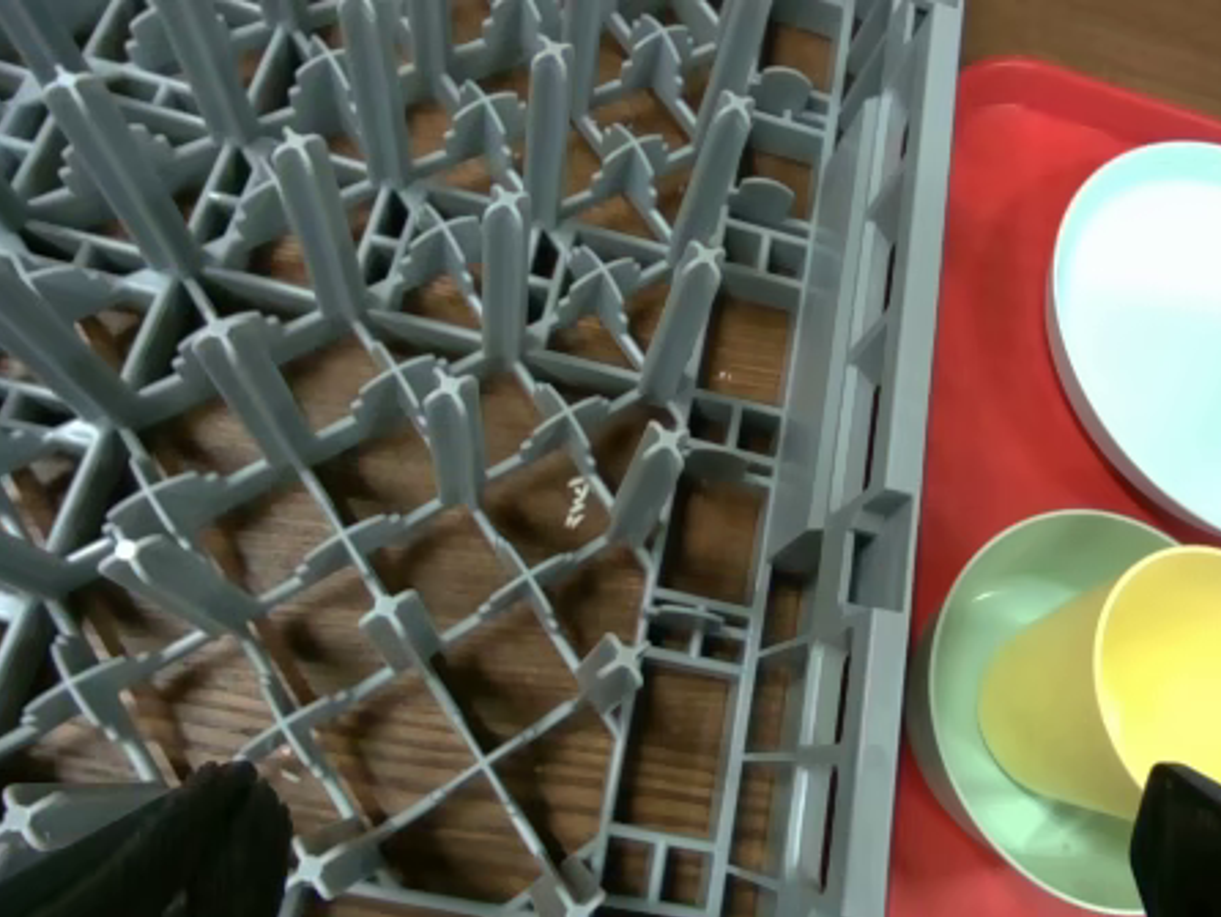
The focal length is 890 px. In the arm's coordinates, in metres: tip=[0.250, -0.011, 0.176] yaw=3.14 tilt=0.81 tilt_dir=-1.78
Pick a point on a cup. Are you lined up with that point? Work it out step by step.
Cup: pixel (1175, 672)
Spot straight below the gripper: (578, 801)
Gap right in the image ~ 0.178 m
Gap up in the image ~ 0.039 m
Image right, in the arm's axes = (cos(yaw), sin(yaw)) = (cos(3.14), sin(3.14)) = (-1.000, 0.002)
Image up, in the arm's axes = (-sin(yaw), cos(yaw)) = (-0.002, -1.000)
Move = gap right * image right + gap up * image up = 0.178 * (-1.000, 0.002) + 0.039 * (-0.002, -1.000) = (-0.178, -0.039) m
Target = tip + move = (0.250, -0.011) + (-0.178, -0.039) = (0.072, -0.050) m
Length of the move = sqrt((-0.178)**2 + (-0.039)**2) = 0.182 m
Lined up (within 0.02 m)? 0.182 >= 0.02, so no
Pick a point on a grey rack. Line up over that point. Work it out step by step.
Grey rack: pixel (72, 119)
Spot straight below the gripper: (578, 801)
Gap right in the image ~ -0.137 m
Gap up in the image ~ 0.156 m
Image right, in the arm's axes = (cos(yaw), sin(yaw)) = (cos(3.14), sin(3.14)) = (-1.000, 0.002)
Image up, in the arm's axes = (-sin(yaw), cos(yaw)) = (-0.002, -1.000)
Move = gap right * image right + gap up * image up = -0.137 * (-1.000, 0.002) + 0.156 * (-0.002, -1.000) = (0.137, -0.156) m
Target = tip + move = (0.250, -0.011) + (0.137, -0.156) = (0.387, -0.167) m
Length of the move = sqrt(0.137**2 + (-0.156)**2) = 0.208 m
Lined up already (within 0.02 m)? 0.208 >= 0.02, so no
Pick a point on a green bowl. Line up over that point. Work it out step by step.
Green bowl: pixel (1071, 548)
Spot straight below the gripper: (578, 801)
Gap right in the image ~ 0.157 m
Gap up in the image ~ 0.081 m
Image right, in the arm's axes = (cos(yaw), sin(yaw)) = (cos(3.14), sin(3.14)) = (-1.000, 0.002)
Image up, in the arm's axes = (-sin(yaw), cos(yaw)) = (-0.002, -1.000)
Move = gap right * image right + gap up * image up = 0.157 * (-1.000, 0.002) + 0.081 * (-0.002, -1.000) = (-0.157, -0.081) m
Target = tip + move = (0.250, -0.011) + (-0.157, -0.081) = (0.093, -0.092) m
Length of the move = sqrt((-0.157)**2 + (-0.081)**2) = 0.177 m
Lined up already (within 0.02 m)? 0.177 >= 0.02, so no
